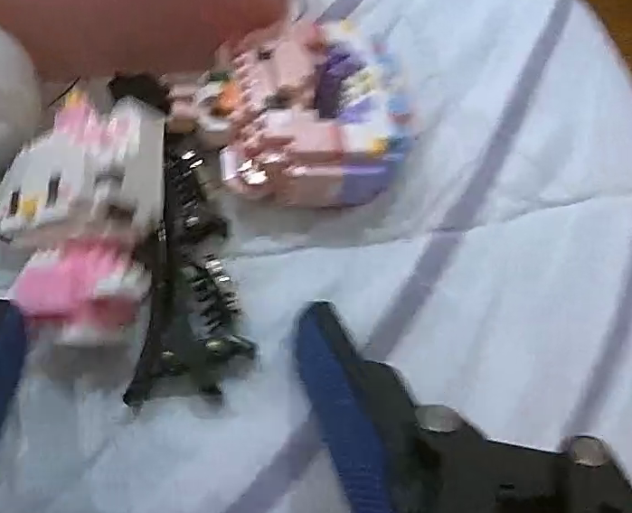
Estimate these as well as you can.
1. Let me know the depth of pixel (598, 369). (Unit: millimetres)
The camera is 139 millimetres from pixel (598, 369).
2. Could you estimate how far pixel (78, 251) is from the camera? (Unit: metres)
Depth: 0.108 metres.
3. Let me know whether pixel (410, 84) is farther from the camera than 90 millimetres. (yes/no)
yes
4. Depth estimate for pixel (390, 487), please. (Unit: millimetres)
The depth is 77 millimetres.
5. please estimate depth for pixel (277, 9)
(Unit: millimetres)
140 millimetres, roughly.
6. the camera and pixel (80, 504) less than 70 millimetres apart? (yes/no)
no
